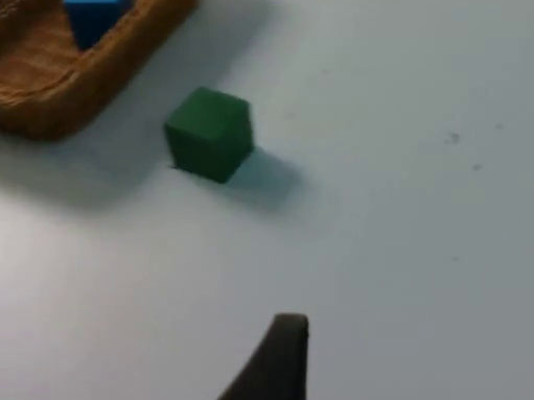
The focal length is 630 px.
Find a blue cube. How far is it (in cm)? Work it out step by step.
Position in the image: (97, 5)
Edges: (66, 10), (125, 10)
Size in the image = 125 - 66 = 59 px
Actual size ≈ 5.1 cm
Depth = focal length · actual size / size in the image = 630 · 5.1 / 59 = 54.5 cm
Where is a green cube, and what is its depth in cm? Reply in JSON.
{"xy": [211, 135], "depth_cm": 48.3}
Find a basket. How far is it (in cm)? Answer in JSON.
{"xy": [158, 15], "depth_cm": 59.7}
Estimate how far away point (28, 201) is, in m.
0.510
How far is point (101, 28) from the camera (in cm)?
59.5
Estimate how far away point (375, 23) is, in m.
0.663
